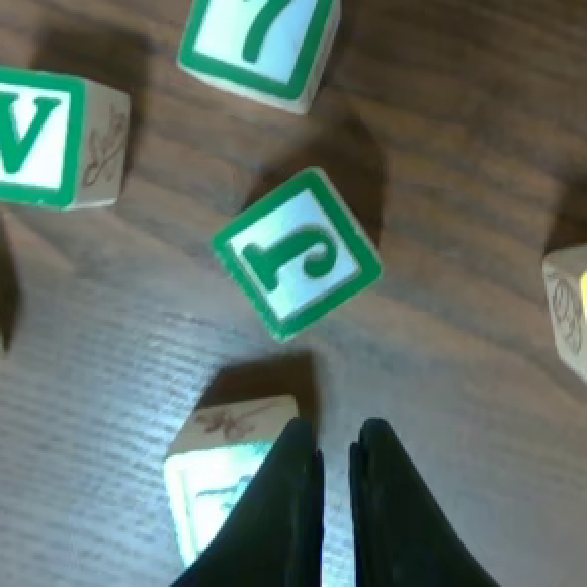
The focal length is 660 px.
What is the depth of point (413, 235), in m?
0.18
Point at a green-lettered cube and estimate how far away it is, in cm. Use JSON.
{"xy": [268, 3], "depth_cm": 14.7}
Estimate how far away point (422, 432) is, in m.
0.18
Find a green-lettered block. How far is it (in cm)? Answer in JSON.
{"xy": [41, 122], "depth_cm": 15.0}
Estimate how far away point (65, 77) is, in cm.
14.9
